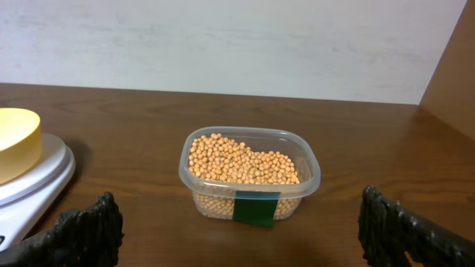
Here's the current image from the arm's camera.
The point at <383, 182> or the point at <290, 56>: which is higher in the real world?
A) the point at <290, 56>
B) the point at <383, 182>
A
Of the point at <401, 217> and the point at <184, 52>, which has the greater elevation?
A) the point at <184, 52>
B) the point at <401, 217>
B
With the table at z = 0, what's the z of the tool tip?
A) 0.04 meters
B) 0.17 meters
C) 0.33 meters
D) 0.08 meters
B
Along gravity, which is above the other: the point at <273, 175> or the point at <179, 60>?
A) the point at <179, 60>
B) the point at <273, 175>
A
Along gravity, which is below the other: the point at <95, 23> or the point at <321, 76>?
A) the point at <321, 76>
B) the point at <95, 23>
A
